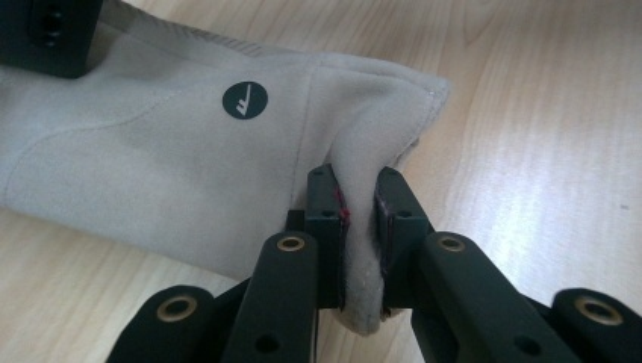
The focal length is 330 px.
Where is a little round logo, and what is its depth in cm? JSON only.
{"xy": [246, 94], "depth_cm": 14.0}
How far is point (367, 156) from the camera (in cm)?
10.2
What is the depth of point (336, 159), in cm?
10.6
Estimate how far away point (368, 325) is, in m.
0.082
